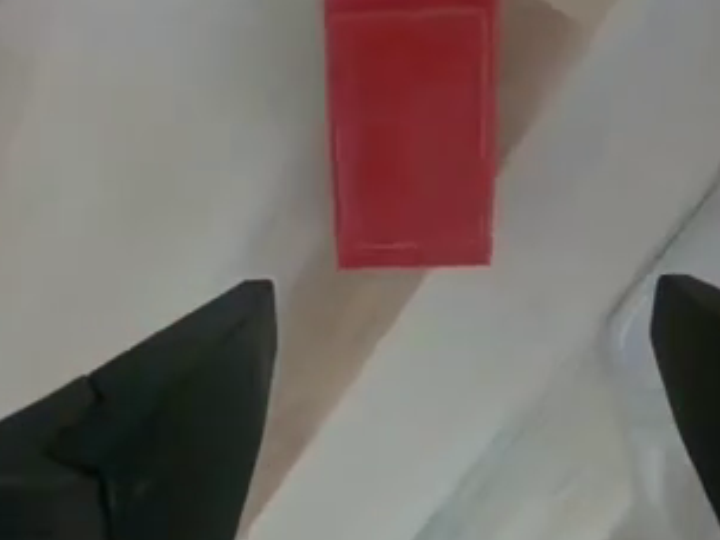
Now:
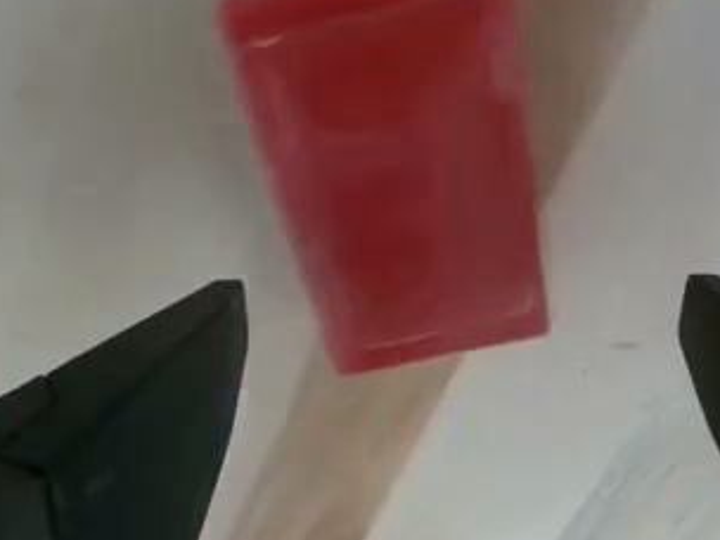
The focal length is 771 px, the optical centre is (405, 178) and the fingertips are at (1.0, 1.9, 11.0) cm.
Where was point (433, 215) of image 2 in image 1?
[425, 160]
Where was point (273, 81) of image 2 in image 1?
[345, 45]
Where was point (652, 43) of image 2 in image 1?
[583, 77]
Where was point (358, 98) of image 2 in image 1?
[395, 66]
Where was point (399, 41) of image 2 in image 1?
[426, 34]
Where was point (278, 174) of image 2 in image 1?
[333, 108]
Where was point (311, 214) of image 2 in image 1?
[347, 140]
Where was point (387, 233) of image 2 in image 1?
[393, 166]
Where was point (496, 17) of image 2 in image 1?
[488, 34]
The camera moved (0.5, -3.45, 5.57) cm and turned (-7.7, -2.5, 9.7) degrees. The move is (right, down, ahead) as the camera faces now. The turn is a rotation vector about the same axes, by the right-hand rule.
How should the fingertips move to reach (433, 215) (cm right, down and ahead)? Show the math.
Same point in image 1: (425, 160)
Lens distortion: small
With the camera's turn undone = (425, 160) rotated by (7.7, 2.5, -9.7) degrees = (447, 50)
Shift in y = 50 − 215 = -165 px
Pixels from centre = 50 − 178 = -128 px
Depth = (focal length × move down − pixels from centre × move ahead) / shift = (771 × (-3.45) − (-128) × 5.57) / (-165) = (-2659.95 − (-712.96)) / (-165) = -1946.99 / (-165) = 11.8 cm
Right of the camera = (x − centre x) × depth / focal length = (433 − 405) × 11.8 / 771 = 0.4 cm
Down from the camera = (y − centre y) × depth / focal length = (215 − 178) × 11.8 / 771 = 0.6 cm
Offset = (right, down, depth) − fingertips = (0.4, 0.6, 11.8) − (1.0, 1.9, 11.0) = (-0.6, -1.3, 0.8) cm
Between the fingers? maybe
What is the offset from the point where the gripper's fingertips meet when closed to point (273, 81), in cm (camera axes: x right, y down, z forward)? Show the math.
Same point in image 1: (345, 45)
Lens distortion: small
With the camera's turn undone = (345, 45) rotated by (7.7, 2.5, -9.7) degrees = (346, -54)
Shift in y = -54 − 81 = -135 px
Pixels from centre = -54 − 178 = -232 px
Depth = (focal length × move down − pixels from centre × move ahead) / shift = (771 × (-3.45) − (-232) × 5.57) / (-135) = (-2659.95 − (-1292.24)) / (-135) = -1367.71 / (-135) = 10.1 cm
Right of the camera = (x − centre x) × depth / focal length = (273 − 405) × 10.1 / 771 = -1.7 cm
Down from the camera = (y − centre y) × depth / focal length = (81 − 178) × 10.1 / 771 = -1.3 cm
Offset = (right, down, depth) − fingertips = (-1.7, -1.3, 10.1) − (1.0, 1.9, 11.0) = (-2.7, -3.2, -0.9) cm
Between the fingers? no
